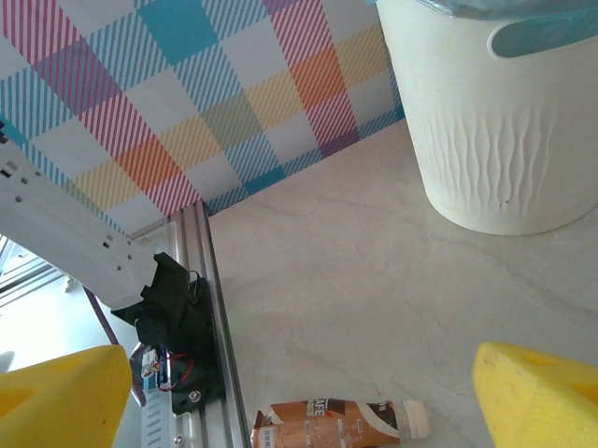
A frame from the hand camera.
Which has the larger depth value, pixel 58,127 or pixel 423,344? Pixel 58,127 is the farther one.
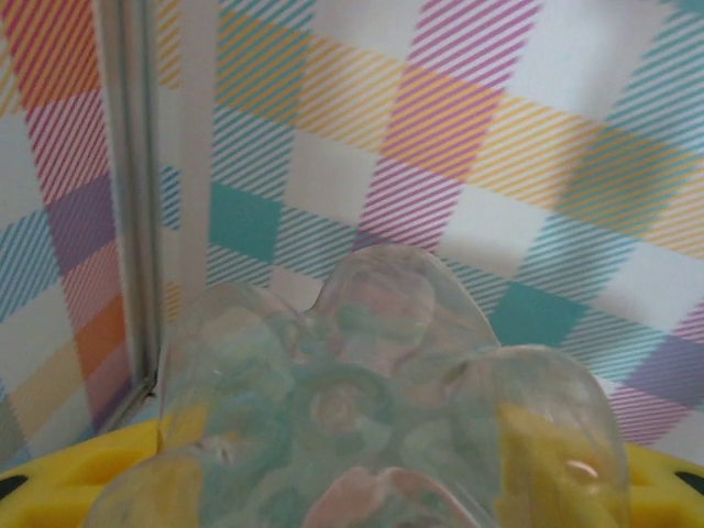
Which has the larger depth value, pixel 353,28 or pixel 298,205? Pixel 298,205 is the farther one.
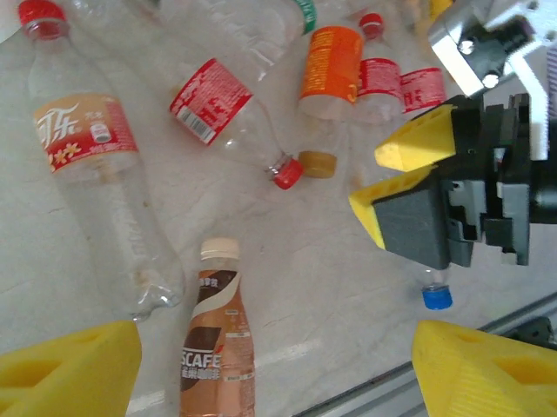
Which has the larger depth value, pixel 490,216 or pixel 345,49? Pixel 345,49 is the farther one.
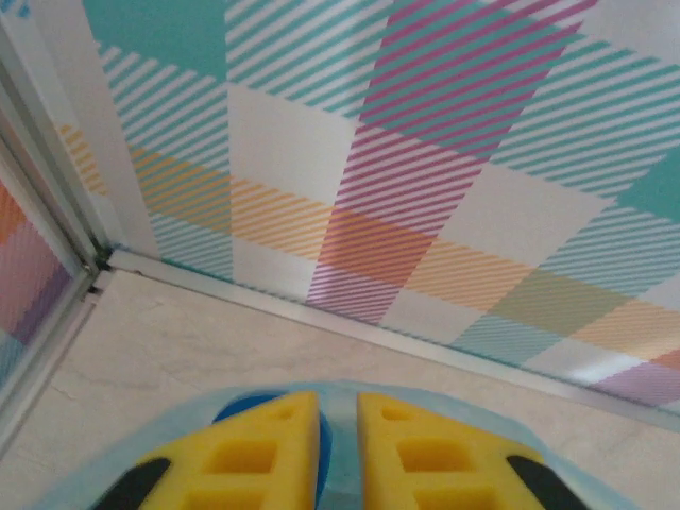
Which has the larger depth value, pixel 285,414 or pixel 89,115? Pixel 89,115 is the farther one.
